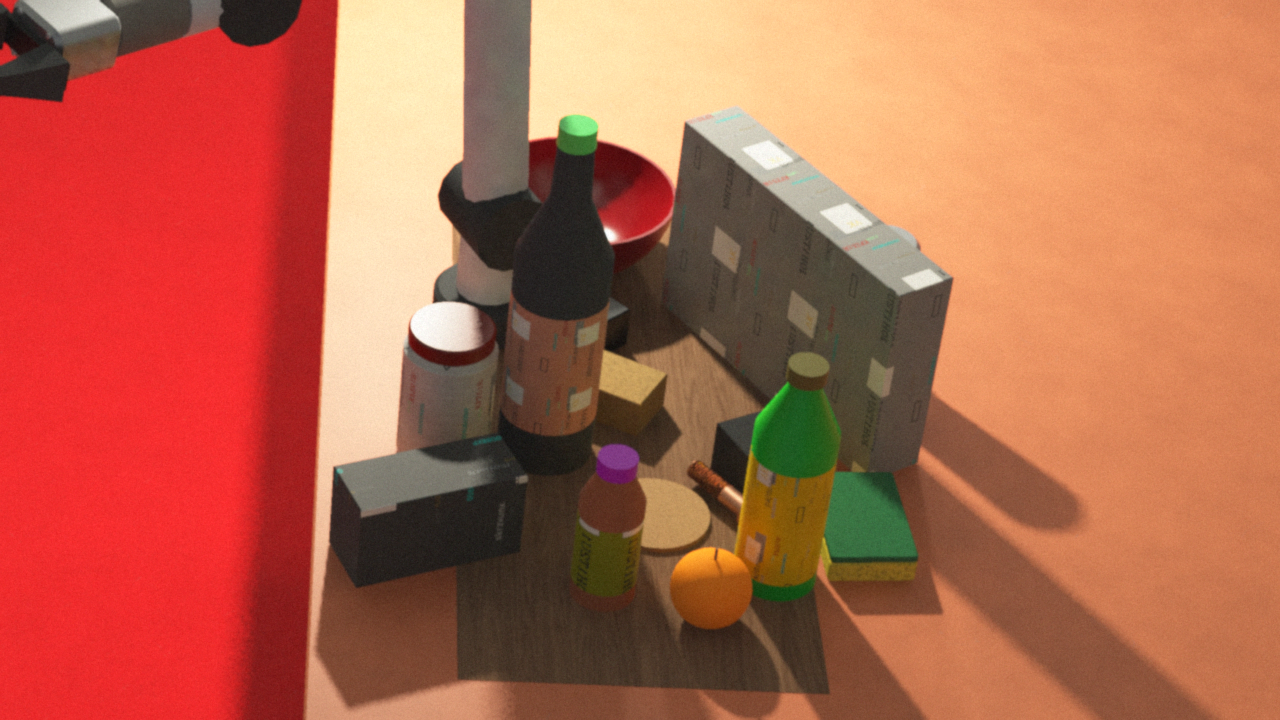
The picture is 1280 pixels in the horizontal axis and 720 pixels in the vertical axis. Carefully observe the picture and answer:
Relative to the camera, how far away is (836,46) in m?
3.07

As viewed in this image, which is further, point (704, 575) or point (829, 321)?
point (829, 321)

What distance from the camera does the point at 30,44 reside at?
228.1 centimetres

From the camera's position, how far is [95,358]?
3.64 meters

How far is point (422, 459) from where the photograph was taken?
235.7 centimetres

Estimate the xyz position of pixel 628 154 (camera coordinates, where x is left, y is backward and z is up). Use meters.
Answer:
(0.010, -2.752, 0.179)

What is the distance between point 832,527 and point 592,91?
2.229 ft

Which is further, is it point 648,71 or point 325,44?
point 325,44

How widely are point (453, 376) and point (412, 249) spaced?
33.4 cm

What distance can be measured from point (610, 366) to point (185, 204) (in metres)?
1.48

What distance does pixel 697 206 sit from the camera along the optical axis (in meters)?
2.60

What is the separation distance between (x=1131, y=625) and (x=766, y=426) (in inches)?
13.14

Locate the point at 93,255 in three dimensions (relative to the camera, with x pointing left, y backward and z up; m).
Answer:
(0.658, -3.805, 0.126)

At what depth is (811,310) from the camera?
2505mm

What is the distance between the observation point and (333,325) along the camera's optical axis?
2.61 meters

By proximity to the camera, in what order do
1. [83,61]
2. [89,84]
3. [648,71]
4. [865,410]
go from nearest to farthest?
[83,61], [865,410], [648,71], [89,84]

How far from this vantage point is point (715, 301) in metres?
2.62
